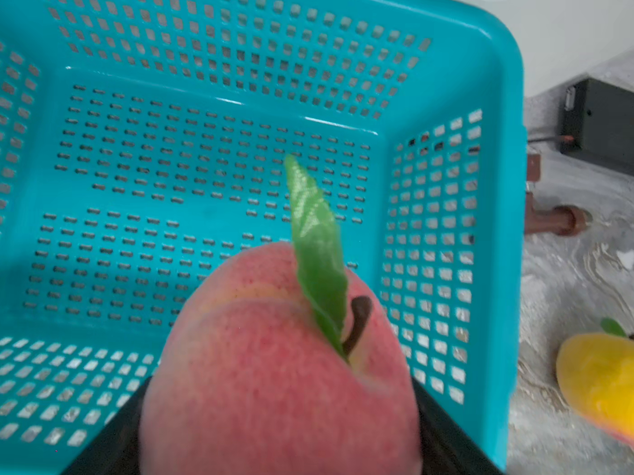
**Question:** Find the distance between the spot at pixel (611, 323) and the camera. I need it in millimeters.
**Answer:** 327 millimeters from the camera.

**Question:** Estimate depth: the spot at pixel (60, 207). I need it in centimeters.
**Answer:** It's 20.9 centimeters away.

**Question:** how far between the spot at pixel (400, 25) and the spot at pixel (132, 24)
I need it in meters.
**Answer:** Roughly 0.174 meters in a straight line.

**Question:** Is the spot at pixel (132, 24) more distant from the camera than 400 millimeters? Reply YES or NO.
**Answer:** NO

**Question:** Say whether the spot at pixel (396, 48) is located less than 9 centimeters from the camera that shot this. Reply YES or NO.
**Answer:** NO

